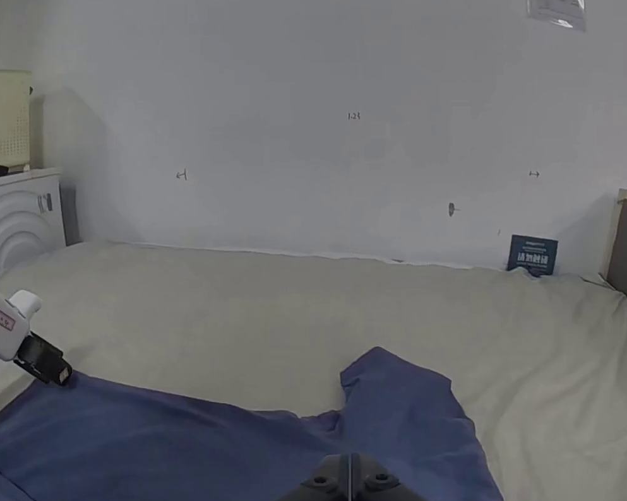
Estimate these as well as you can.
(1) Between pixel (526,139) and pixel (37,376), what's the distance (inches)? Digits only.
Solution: 54.1
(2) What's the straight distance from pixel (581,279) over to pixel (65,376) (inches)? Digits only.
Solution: 53.4
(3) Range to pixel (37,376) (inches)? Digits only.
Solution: 16.2
